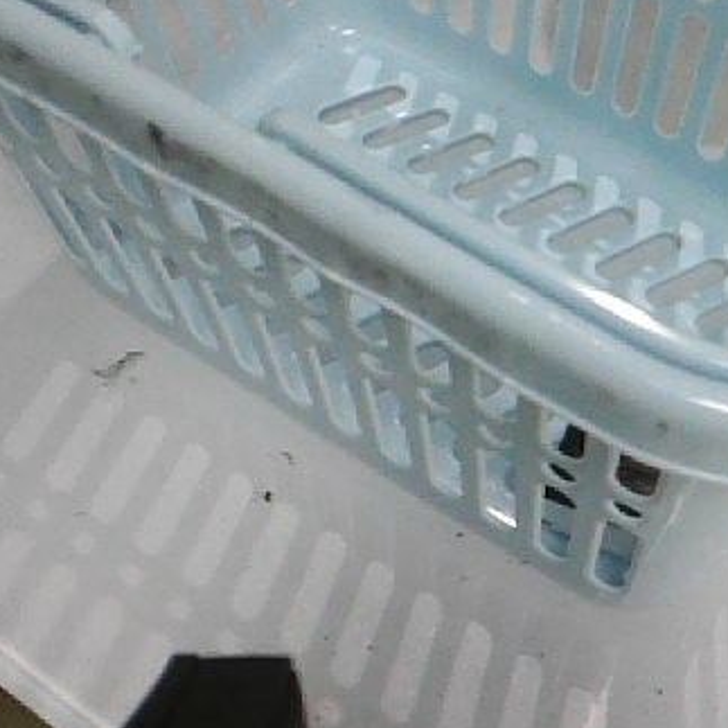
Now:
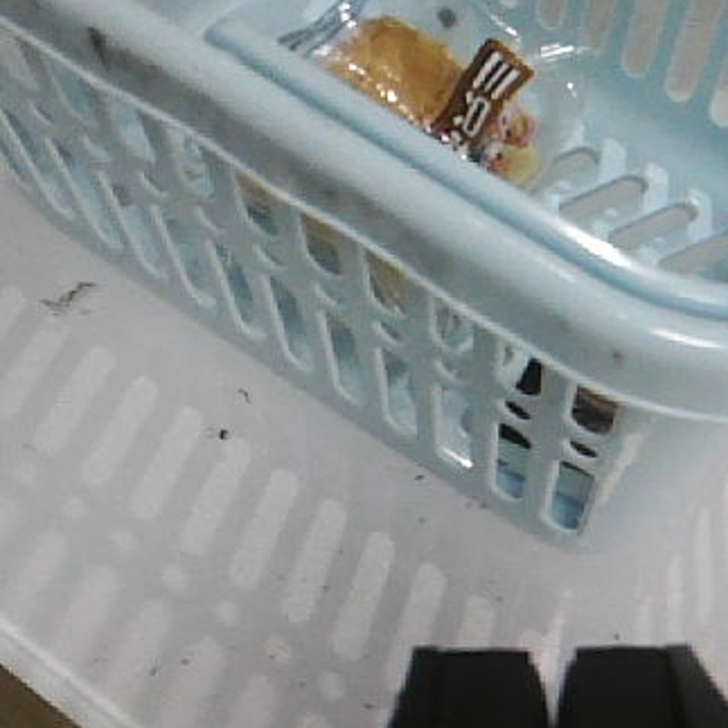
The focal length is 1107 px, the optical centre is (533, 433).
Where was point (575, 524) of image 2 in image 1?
[621, 581]
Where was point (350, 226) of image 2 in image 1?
[398, 305]
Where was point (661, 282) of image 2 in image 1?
[703, 353]
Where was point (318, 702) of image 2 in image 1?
out of view
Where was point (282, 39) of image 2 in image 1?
[323, 114]
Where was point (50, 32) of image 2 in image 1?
[109, 126]
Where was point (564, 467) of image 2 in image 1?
[609, 527]
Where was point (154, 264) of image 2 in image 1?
[203, 334]
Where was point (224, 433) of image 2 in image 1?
[269, 495]
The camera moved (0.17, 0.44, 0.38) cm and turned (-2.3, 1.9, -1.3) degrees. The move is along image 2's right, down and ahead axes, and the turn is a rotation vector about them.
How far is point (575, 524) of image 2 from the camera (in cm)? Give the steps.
Match in image 1: (621, 581)
Lens distortion: small
Corrected for the turn = (621, 581) rotated by (2.3, -1.9, 1.3) degrees = (581, 537)
Parallax in y = 537 − 524 = 13 px
Pixels from centre = 537 − 433 = 104 px
Depth = (focal length × move down − pixels from centre × move ahead) ÷ parallax = (1107 × 0.44 − 104 × 0.38) ÷ 13 = (487.08 − 39.52) ÷ 13 = 447.56 ÷ 13 = 34.4 cm
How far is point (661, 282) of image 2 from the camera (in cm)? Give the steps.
Match in image 1: (703, 353)
Lens distortion: small
Corrected for the turn = (703, 353) rotated by (2.3, -1.9, 1.3) degrees = (668, 312)
Parallax in y = 312 − 282 = 30 px
Pixels from centre = 312 − 433 = -121 px
Depth = (focal length × move down − pixels from centre × move ahead) ÷ parallax = (1107 × 0.44 − (-121) × 0.38) ÷ 30 = (487.08 − (-45.98)) ÷ 30 = 533.06 ÷ 30 = 17.8 cm
